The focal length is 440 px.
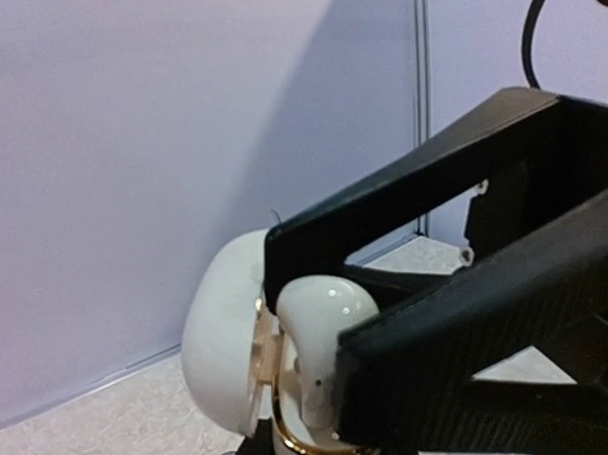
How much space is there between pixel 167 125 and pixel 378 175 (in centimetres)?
60.7

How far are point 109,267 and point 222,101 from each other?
315mm

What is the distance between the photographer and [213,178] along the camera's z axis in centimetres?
70.4

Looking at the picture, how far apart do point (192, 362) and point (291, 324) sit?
20 millimetres

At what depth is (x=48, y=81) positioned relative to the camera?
0.497 m

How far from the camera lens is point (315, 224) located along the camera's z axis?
0.076 metres

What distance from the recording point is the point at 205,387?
0.074m

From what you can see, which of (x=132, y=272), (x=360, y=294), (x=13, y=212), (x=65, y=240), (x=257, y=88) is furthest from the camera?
(x=257, y=88)

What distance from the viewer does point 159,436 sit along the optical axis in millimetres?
520

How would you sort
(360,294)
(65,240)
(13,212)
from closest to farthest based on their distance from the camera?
(360,294) → (13,212) → (65,240)

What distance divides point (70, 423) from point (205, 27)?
0.627 m

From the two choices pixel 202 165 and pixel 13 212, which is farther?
pixel 202 165

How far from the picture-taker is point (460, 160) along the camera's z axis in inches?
3.21

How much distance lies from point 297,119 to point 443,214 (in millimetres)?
491

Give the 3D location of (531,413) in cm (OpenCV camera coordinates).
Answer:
(3.5, 2.9, 5.8)

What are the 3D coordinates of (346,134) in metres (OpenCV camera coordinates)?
(0.086, -0.189, 0.877)

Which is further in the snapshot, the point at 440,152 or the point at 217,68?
the point at 217,68

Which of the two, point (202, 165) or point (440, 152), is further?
point (202, 165)

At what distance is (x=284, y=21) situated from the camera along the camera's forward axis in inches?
28.01

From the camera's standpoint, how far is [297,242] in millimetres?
77

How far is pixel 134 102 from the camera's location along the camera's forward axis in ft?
1.922

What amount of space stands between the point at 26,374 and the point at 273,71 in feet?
2.103

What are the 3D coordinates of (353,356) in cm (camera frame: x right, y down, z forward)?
(0.6, 1.5, 4.9)
